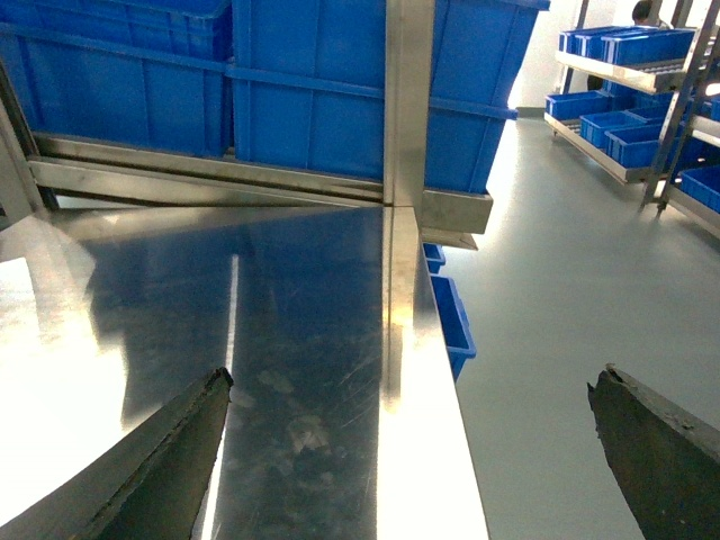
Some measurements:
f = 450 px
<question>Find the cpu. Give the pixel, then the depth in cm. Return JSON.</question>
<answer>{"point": null, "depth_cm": null}</answer>
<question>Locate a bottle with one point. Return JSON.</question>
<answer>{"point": null}</answer>
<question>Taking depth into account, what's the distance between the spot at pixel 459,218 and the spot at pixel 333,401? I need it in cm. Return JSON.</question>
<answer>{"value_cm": 52.6}</answer>
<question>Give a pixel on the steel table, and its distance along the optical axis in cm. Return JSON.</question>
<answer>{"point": [303, 338], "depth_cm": 45.2}</answer>
